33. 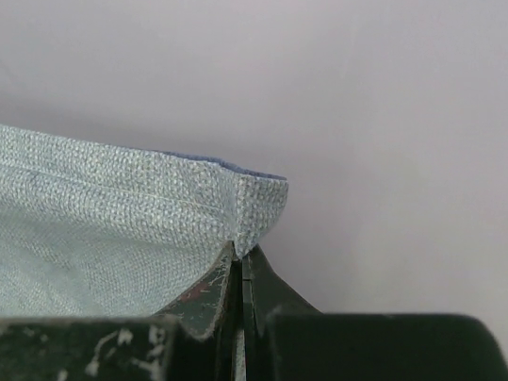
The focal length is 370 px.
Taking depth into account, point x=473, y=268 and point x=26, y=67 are 407 millimeters apart.
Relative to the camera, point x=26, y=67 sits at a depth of 315 millimeters.
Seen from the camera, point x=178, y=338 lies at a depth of 34 millimeters.
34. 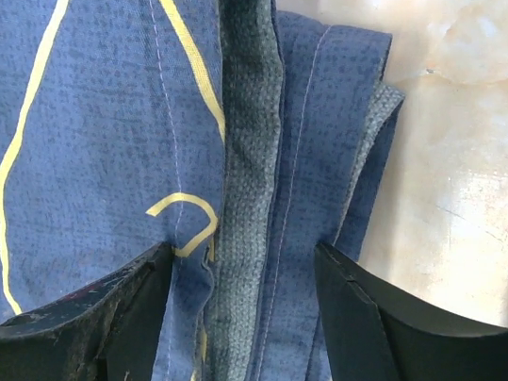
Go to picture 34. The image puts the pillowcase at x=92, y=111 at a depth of 132 millimeters.
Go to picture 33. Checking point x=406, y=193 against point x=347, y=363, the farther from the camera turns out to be point x=406, y=193.
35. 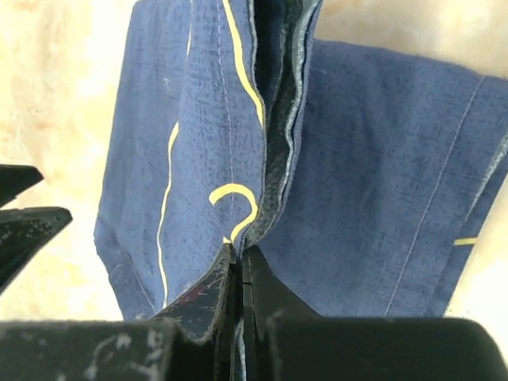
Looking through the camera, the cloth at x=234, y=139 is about 157 millimeters away.
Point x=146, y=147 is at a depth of 310 millimeters.
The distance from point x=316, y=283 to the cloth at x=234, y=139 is 142 millimeters.
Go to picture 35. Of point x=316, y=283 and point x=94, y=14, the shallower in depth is point x=316, y=283.
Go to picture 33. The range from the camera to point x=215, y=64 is 258 millimeters.
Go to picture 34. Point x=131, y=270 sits 107 millimeters from the camera.
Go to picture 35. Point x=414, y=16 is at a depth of 224 millimeters.
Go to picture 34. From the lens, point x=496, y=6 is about 126 millimeters away.
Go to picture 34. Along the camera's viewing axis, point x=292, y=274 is 145 millimeters out.
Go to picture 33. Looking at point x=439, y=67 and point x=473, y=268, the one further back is point x=473, y=268.
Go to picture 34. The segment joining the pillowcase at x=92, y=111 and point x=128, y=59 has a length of 26 millimeters.
